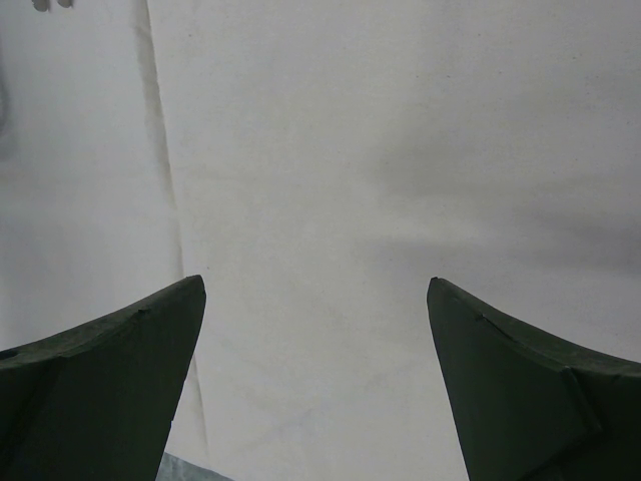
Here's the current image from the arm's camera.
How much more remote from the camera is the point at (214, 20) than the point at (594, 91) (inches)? Close to 3 in.
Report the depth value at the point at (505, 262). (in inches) 8 in.
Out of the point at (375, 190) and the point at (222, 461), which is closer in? The point at (375, 190) sits closer.
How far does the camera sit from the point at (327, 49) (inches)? Somewhere near 8 in.
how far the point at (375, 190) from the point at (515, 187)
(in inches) Somewhere around 3 in.
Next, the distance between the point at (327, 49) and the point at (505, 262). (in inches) approx 6 in
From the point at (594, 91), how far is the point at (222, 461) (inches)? ~14 in
